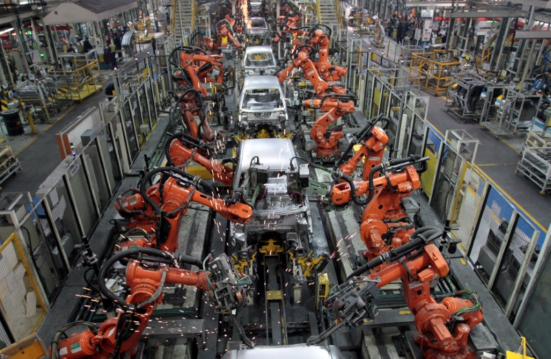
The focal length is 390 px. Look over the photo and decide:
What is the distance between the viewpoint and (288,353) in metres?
3.58

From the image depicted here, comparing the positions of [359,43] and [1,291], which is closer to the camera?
[1,291]

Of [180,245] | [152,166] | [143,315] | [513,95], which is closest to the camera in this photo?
[143,315]

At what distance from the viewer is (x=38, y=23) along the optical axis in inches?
829

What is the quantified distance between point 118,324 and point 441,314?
3.48 metres

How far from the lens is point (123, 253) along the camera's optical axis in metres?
4.08

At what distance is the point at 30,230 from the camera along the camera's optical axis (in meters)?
5.22

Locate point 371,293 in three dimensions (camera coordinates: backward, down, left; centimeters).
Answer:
(-425, 124, -105)

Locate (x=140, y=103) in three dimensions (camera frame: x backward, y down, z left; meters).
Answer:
(-10.73, -2.10, 3.73)

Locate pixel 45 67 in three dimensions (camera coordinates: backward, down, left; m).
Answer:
(-16.48, -4.77, 9.75)

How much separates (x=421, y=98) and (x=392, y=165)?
3144 millimetres

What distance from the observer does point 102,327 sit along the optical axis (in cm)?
421

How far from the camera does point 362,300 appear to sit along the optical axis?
4160 mm

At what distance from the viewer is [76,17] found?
40.5ft

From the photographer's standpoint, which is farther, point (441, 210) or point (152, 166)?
point (152, 166)

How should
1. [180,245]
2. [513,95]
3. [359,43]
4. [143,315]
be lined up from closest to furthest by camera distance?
[143,315] → [180,245] → [513,95] → [359,43]

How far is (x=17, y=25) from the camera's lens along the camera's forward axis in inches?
642

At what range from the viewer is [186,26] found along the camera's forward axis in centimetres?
2142

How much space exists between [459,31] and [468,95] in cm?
885

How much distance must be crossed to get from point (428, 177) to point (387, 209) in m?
2.30

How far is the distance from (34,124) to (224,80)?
6.79 meters

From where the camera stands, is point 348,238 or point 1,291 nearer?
point 1,291

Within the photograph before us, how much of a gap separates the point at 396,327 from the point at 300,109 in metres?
7.99
